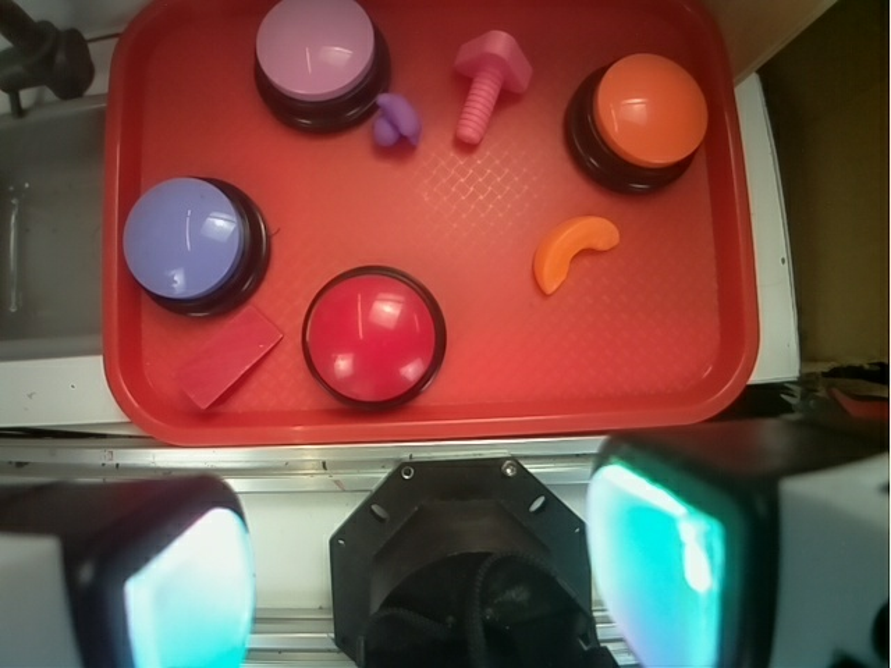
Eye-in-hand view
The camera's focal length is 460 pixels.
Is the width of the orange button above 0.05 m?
Yes
